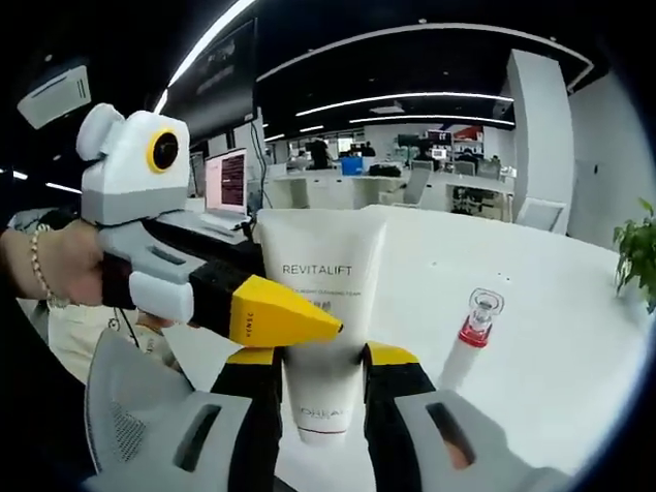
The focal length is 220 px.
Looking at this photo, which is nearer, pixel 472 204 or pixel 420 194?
pixel 420 194

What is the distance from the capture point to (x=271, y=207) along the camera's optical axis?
3762 mm

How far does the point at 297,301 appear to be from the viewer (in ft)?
0.291

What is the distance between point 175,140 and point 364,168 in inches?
117.60

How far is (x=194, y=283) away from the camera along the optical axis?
78 millimetres

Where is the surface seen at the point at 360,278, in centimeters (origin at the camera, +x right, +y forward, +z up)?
(1.5, 10.2, -1.5)

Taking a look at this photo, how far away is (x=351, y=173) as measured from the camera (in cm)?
286.0

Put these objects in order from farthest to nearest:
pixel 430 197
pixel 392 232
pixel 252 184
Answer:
pixel 252 184 → pixel 430 197 → pixel 392 232

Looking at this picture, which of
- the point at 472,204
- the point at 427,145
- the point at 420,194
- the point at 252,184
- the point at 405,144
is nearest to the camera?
the point at 420,194

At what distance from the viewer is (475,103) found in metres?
3.732

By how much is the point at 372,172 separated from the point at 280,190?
176.7 cm

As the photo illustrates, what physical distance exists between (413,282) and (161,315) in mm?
520

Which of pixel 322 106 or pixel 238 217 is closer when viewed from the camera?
pixel 238 217

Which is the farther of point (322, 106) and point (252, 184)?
point (322, 106)

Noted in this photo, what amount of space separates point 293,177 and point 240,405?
3.594 m

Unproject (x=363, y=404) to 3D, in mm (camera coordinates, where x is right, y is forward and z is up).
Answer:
(49, 241, -218)

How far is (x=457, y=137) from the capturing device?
489.7 cm

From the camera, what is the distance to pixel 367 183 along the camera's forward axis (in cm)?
295.4

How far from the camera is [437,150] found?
4.226 metres

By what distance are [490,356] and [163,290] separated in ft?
1.400

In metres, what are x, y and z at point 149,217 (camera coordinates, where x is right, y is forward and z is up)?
(-0.109, 0.100, 0.018)

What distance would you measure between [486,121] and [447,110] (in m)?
1.168

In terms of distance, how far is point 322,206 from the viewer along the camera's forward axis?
3101 mm
